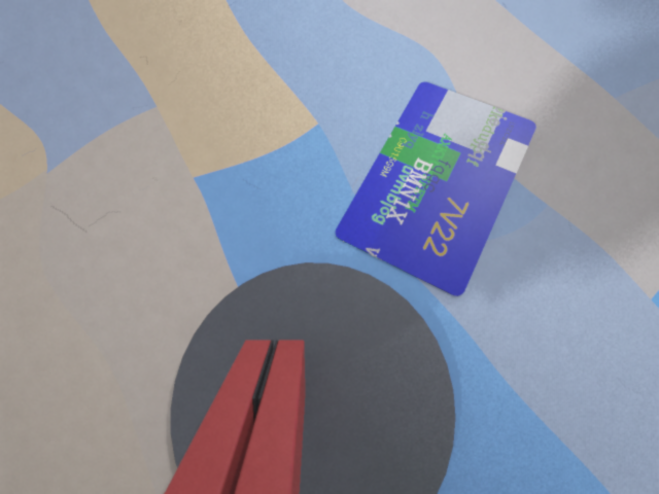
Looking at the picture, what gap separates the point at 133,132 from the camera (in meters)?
0.16

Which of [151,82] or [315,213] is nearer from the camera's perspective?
[315,213]

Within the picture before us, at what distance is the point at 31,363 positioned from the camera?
131 millimetres

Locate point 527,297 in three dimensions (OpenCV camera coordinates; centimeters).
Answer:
(7.2, 1.9, 12.9)

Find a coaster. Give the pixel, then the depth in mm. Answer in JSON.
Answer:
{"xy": [351, 378], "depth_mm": 120}

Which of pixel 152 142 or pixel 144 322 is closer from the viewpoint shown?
pixel 144 322

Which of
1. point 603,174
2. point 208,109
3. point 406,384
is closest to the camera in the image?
point 406,384

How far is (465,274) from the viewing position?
0.13 m

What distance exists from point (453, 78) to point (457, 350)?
121 millimetres

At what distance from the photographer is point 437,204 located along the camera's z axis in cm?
14.2

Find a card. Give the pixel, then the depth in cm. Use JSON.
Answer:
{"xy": [438, 186], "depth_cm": 14.4}

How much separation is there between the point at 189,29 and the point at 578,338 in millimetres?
222

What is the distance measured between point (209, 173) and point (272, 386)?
0.330 ft

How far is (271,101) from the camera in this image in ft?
0.54

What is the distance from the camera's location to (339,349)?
0.12 m

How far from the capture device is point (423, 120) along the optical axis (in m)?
0.15

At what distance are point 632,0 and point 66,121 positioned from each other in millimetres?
278

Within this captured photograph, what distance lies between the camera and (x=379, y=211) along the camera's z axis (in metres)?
0.14

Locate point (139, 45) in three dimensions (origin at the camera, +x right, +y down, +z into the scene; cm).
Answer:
(-9.7, -10.3, 18.0)
